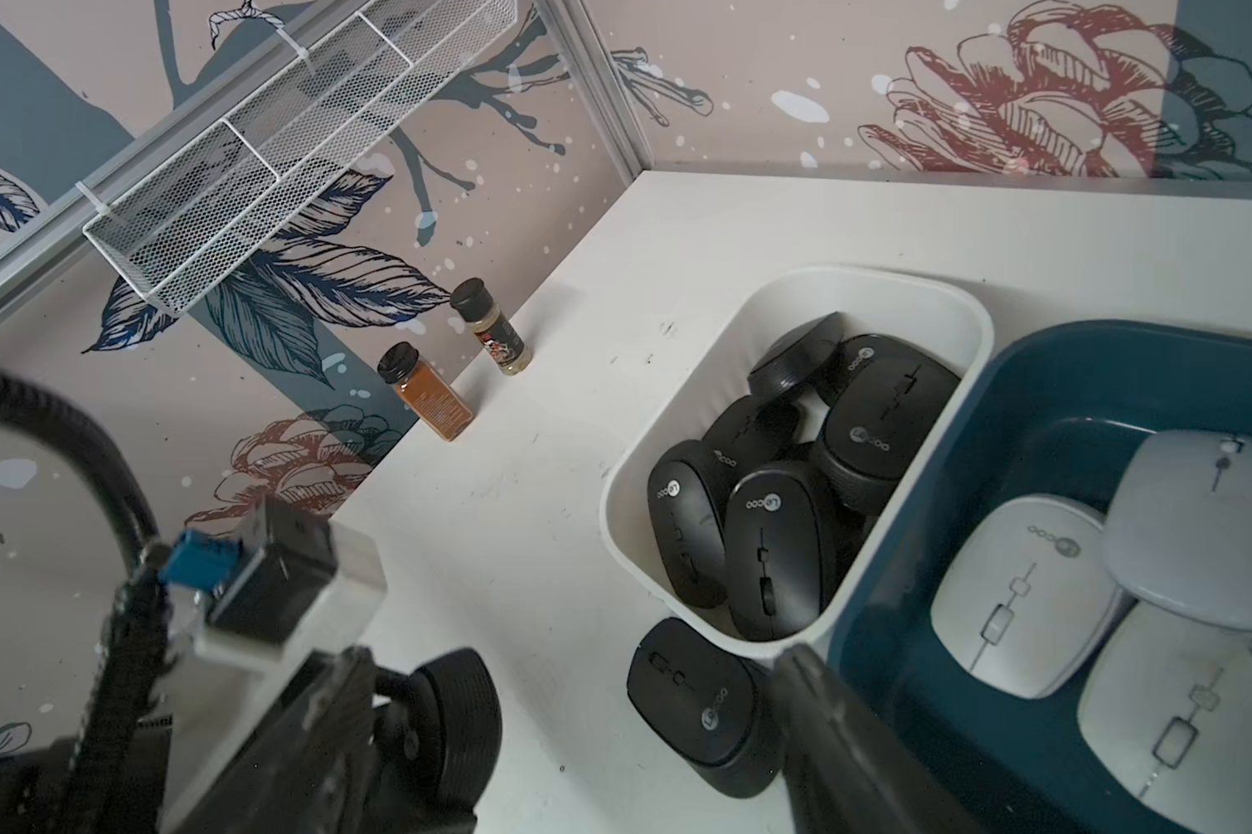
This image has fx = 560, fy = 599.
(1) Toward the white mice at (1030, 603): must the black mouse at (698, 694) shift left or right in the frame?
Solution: Right.
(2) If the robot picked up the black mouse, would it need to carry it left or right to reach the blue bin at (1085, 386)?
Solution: Right.
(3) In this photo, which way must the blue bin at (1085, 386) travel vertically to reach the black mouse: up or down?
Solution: Down.
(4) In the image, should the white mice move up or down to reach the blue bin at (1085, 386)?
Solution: Up.
